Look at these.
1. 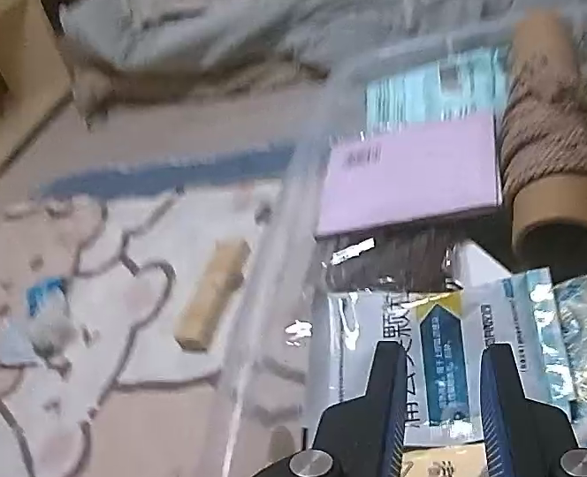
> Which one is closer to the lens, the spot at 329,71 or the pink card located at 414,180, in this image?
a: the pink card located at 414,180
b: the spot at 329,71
a
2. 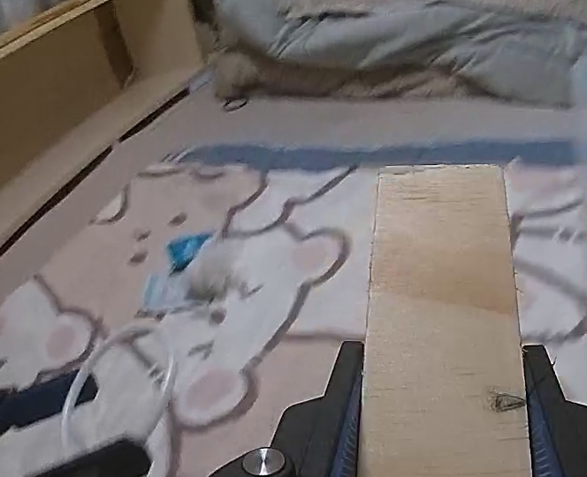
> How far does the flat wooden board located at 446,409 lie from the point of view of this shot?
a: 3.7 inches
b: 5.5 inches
a
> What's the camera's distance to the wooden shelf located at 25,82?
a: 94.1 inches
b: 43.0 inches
b
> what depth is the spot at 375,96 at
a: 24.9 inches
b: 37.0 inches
b
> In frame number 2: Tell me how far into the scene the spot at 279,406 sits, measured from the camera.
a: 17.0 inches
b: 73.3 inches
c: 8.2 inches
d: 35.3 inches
a
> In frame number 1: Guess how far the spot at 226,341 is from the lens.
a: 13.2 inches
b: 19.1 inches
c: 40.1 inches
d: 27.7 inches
b
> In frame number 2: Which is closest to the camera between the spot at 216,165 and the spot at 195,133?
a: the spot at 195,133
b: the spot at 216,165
b
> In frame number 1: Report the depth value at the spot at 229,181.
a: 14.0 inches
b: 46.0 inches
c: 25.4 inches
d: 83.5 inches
c
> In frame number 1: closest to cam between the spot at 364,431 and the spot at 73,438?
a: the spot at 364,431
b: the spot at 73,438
a
